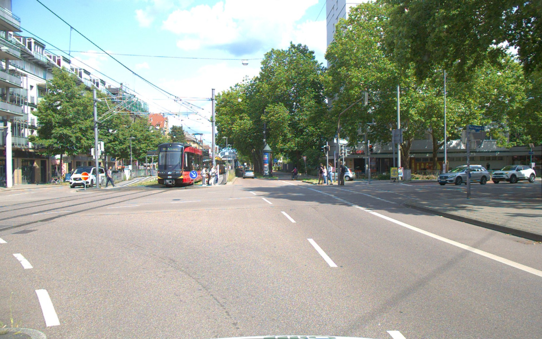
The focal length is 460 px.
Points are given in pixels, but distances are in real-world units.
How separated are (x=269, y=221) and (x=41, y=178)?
5661 centimetres

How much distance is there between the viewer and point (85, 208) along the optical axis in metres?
18.1

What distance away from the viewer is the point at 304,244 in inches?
380

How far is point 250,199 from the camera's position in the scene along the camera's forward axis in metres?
22.1

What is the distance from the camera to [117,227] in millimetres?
12096

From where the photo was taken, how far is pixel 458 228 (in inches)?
483

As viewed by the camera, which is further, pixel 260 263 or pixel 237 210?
pixel 237 210

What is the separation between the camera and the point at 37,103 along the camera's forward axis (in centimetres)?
5294

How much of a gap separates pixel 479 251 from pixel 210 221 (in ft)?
24.9

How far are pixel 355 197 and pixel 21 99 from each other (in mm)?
46540

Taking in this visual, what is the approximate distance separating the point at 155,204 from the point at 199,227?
7.98 m

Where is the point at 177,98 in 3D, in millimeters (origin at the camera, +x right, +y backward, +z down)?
(-8278, -38591, -5525)

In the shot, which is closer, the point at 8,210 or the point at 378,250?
the point at 378,250

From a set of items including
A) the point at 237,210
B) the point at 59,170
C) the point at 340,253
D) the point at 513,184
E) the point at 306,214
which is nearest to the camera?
the point at 340,253

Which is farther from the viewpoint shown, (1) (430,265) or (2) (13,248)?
(2) (13,248)

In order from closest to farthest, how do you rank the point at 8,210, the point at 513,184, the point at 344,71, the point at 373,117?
the point at 8,210, the point at 513,184, the point at 344,71, the point at 373,117

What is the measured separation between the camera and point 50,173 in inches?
2519

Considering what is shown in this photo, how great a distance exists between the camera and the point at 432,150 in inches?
2837

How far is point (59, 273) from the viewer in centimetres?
685

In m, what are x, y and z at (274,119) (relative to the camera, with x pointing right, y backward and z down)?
(-0.12, -74.53, -7.37)

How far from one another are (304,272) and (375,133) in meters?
52.8

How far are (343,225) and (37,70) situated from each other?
6120cm

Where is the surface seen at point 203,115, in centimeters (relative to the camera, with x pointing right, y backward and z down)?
(-607, -3869, -415)
